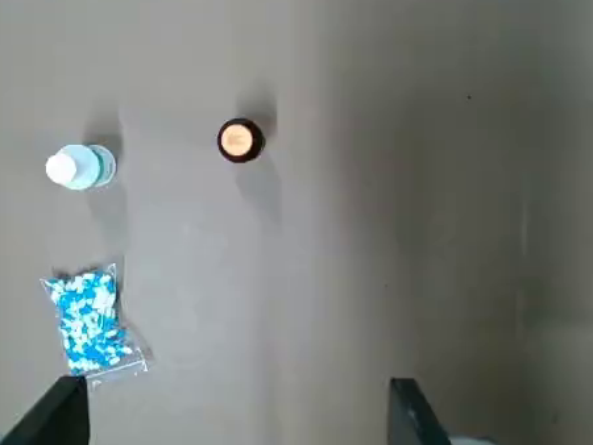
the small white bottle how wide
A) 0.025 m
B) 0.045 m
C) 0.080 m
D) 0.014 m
B) 0.045 m
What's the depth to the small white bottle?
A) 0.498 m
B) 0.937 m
A) 0.498 m
